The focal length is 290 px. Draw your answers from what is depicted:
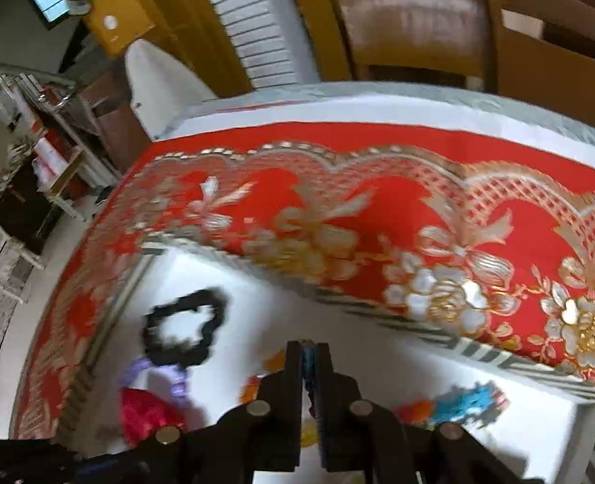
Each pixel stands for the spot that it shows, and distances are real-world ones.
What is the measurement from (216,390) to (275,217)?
135 mm

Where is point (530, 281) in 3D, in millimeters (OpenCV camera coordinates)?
(146, 20, 137)

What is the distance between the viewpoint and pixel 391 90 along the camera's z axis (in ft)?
0.955

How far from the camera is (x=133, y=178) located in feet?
1.222

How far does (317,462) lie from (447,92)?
0.361 m

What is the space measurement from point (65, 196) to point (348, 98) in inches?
125.68

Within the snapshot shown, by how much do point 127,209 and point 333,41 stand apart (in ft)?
2.368

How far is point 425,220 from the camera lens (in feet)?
0.610

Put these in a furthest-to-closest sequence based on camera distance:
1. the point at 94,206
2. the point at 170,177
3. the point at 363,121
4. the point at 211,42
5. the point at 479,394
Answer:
the point at 94,206 → the point at 211,42 → the point at 170,177 → the point at 363,121 → the point at 479,394

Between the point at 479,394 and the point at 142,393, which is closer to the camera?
the point at 479,394

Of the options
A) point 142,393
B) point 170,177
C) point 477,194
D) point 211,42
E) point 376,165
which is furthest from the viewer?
point 211,42

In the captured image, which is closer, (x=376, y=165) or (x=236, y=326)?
(x=236, y=326)

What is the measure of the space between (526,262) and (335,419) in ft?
0.531

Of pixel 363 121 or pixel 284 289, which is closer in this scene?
pixel 284 289

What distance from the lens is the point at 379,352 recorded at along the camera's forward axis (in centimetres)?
14.3

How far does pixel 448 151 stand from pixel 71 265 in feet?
1.521

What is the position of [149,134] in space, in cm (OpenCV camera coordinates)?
(-45.3, -34.4, 77.2)

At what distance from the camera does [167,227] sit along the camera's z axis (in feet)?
0.886

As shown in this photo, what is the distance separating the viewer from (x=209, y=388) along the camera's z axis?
0.527 feet

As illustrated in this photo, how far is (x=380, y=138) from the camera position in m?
0.247

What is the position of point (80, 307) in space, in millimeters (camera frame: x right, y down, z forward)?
(-249, 66, 257)

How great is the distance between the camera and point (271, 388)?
0.085m

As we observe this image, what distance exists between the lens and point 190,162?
329 millimetres
